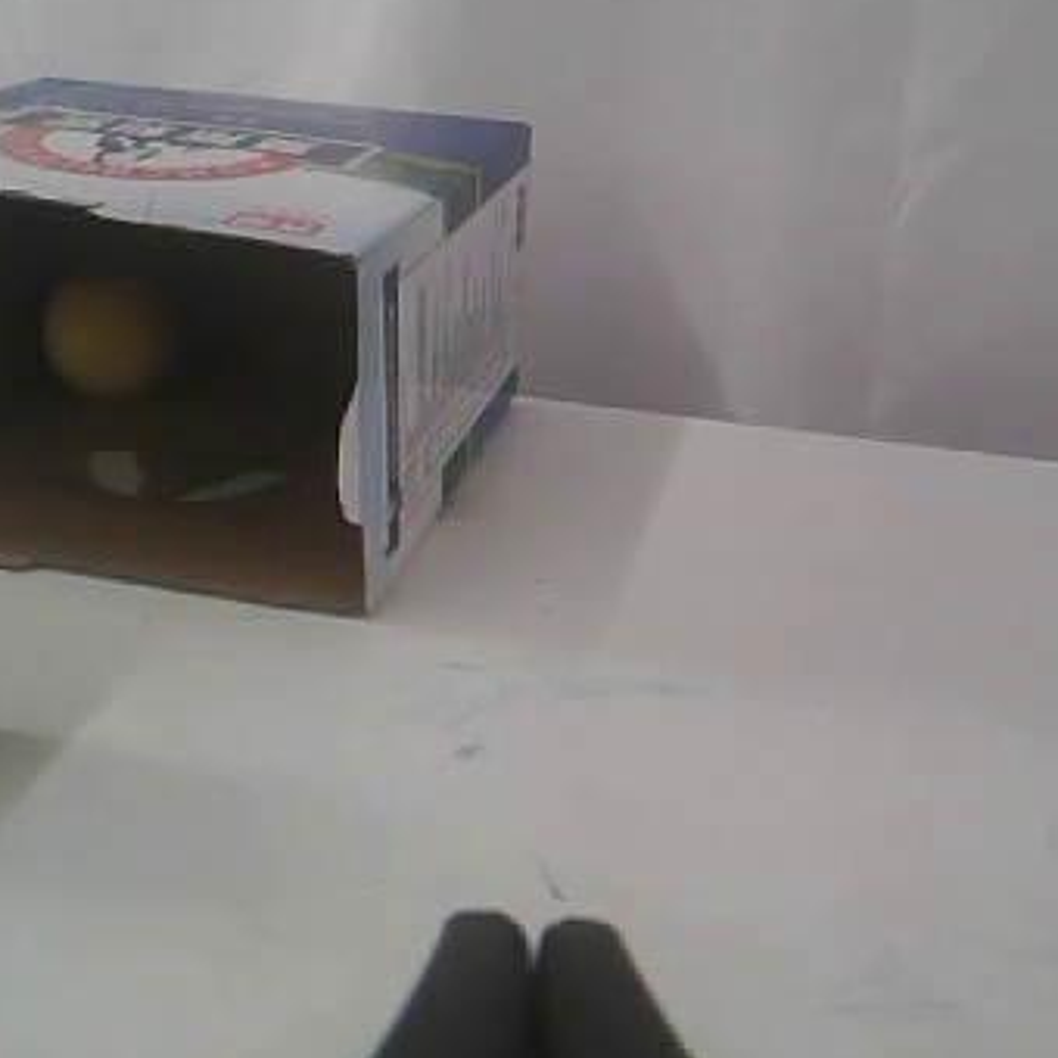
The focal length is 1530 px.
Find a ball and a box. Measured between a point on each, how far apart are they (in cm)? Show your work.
Ball: pixel (110, 334), depth: about 71.2 cm
Box: pixel (325, 253), depth: about 49.0 cm
Offset in the image plane: about 13.0 cm
Depth offset = 71.2 - 49.0 = 22.2 cm
Total distance = sqrt(offset in the image plane^2 + depth offset^2) = sqrt(13.0^2 + 22.2^2) = 25.7 cm
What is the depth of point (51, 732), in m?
0.490
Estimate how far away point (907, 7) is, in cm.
68.9
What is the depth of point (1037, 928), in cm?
42.1
